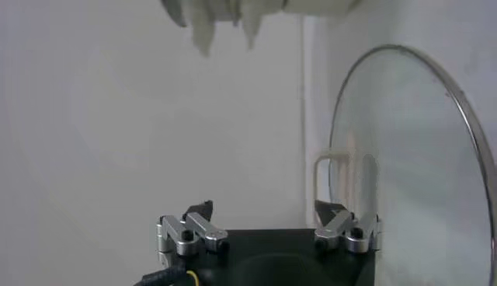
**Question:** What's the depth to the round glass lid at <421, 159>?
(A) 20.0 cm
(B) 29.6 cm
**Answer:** (A)

